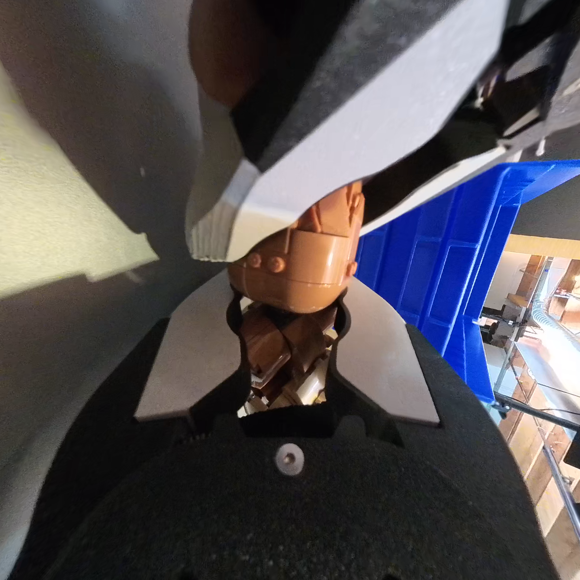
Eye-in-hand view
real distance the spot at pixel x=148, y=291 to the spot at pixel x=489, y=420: 0.133 metres
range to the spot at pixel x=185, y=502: 0.044 metres
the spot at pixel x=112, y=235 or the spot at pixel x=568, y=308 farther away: the spot at pixel x=568, y=308
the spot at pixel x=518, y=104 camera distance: 0.063 metres
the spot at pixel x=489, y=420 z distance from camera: 0.062 metres
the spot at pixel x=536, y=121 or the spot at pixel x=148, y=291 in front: the spot at pixel x=536, y=121
